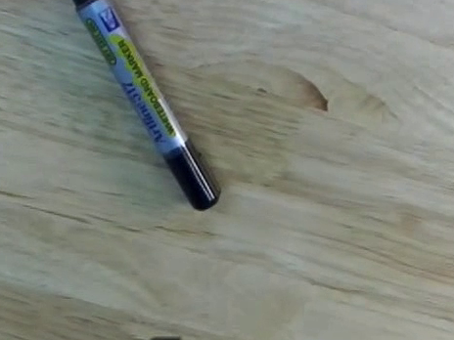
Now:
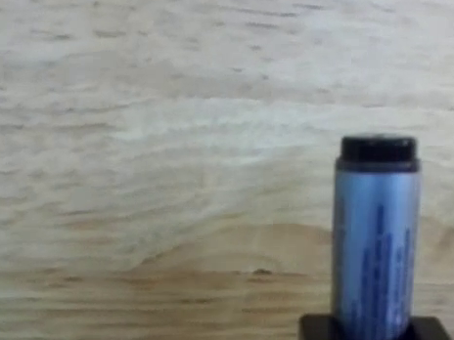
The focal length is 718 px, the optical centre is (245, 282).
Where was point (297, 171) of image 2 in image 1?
[295, 38]
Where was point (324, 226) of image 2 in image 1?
[301, 73]
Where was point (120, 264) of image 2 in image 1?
[185, 63]
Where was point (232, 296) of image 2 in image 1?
[241, 99]
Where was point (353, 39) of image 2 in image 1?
out of view
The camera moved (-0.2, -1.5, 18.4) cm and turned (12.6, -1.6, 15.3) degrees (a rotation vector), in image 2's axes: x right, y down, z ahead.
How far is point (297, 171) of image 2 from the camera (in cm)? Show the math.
Same point in image 1: (295, 38)
Lens distortion: small
Corrected for the turn = (295, 38) rotated by (-12.6, 1.6, -15.3) degrees = (269, 196)
Shift in x = 269 - 297 = -28 px
Pixels from centre = 269 - 245 = 24 px
Depth = (focal length * move right - pixels from centre * move ahead) / shift = (718 * (-0.2) - 24 * 18.4) / (-28) = (-143.6 - 441.6) / (-28) = -585.2 / (-28) = 20.9 cm
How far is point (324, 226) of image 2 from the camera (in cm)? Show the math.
Same point in image 1: (301, 73)
Lens distortion: small
Corrected for the turn = (301, 73) rotated by (-12.6, 1.6, -15.3) degrees = (284, 225)
Shift in x = 284 - 324 = -40 px
Pixels from centre = 284 - 245 = 39 px
Depth = (focal length * move right - pixels from centre * move ahead) / shift = (718 * (-0.2) - 39 * 18.4) / (-40) = (-143.6 - 717.6) / (-40) = -861.2 / (-40) = 21.5 cm
